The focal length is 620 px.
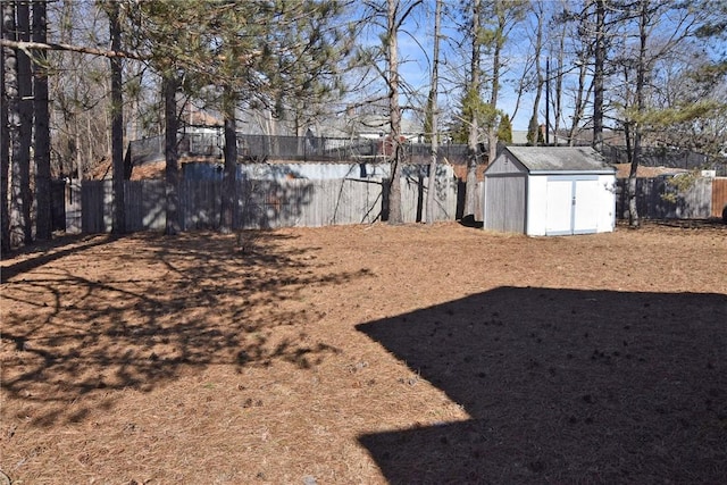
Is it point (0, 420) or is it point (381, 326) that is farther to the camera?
point (381, 326)

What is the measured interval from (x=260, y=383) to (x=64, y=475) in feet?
5.67

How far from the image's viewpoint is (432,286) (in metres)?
8.94

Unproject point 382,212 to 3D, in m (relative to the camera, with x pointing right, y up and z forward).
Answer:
(0.62, 0.98, 20.53)

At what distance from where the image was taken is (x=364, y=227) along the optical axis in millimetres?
18594

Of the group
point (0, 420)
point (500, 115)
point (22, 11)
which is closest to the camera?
point (0, 420)

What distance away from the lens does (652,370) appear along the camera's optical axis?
4996 mm

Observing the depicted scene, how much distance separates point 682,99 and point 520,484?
15.3 m

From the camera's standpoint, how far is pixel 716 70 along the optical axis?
14.1 metres

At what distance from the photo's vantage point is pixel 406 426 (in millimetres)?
4094

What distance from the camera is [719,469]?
3348 mm

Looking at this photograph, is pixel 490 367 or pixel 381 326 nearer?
pixel 490 367

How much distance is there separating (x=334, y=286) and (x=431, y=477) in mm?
5779

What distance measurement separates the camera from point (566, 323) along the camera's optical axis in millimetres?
6688

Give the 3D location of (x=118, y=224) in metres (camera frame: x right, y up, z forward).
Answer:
(-6.40, 0.48, 16.23)

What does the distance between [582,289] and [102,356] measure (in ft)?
20.5

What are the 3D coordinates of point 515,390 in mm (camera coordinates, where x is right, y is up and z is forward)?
(1143, -1113, 4676)

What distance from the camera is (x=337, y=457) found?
3645 millimetres

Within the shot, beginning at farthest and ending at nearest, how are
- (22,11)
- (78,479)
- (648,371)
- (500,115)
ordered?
(500,115), (22,11), (648,371), (78,479)

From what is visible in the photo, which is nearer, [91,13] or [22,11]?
[91,13]

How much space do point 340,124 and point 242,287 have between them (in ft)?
30.5

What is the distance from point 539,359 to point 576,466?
6.55 feet

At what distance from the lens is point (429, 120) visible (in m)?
18.8
